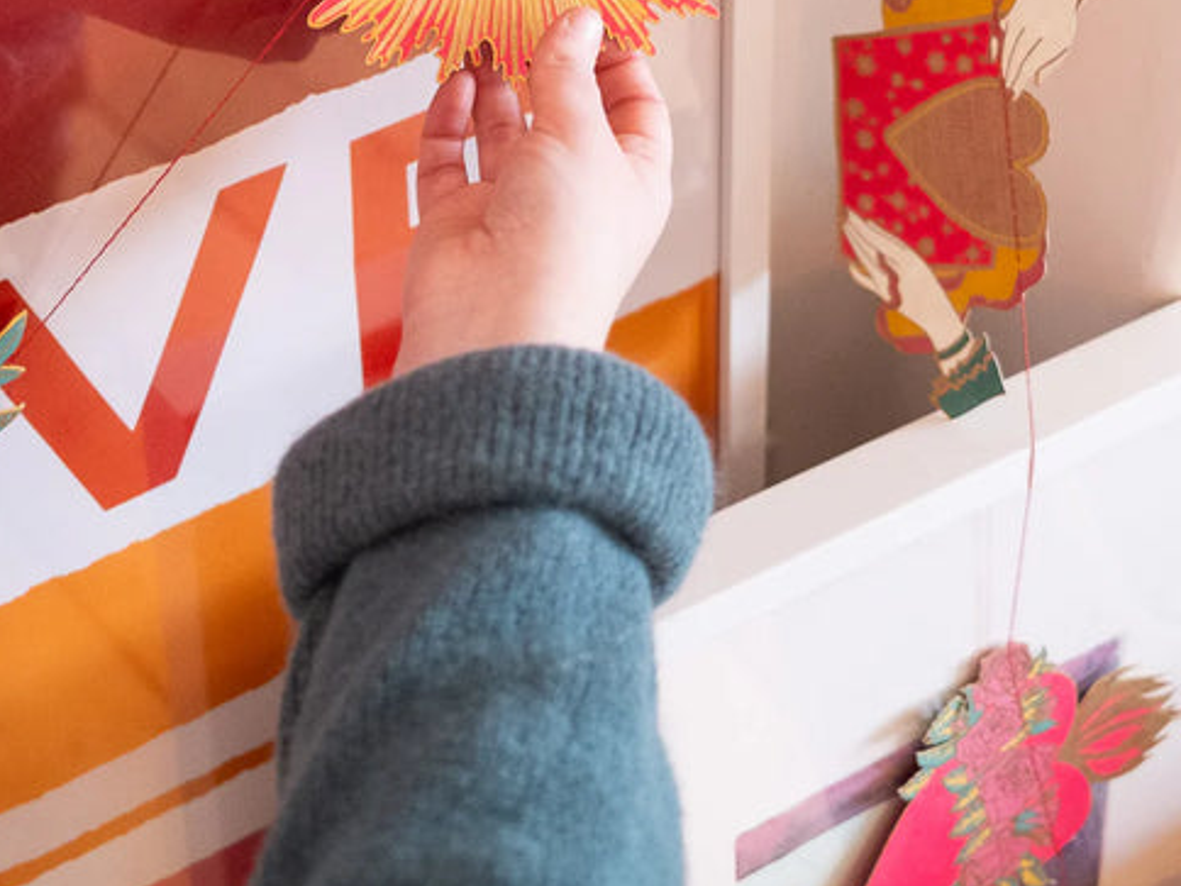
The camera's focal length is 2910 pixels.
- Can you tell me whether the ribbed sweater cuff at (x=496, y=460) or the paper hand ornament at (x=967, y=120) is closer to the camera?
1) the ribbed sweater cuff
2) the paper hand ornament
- 1
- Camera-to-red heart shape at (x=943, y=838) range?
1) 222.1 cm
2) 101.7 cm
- 2
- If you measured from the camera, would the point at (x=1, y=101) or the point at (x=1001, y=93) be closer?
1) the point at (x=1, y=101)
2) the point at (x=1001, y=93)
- 1
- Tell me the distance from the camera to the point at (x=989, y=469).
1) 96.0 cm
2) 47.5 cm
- 1
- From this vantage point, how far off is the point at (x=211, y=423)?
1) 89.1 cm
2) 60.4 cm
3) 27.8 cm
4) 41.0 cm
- 1
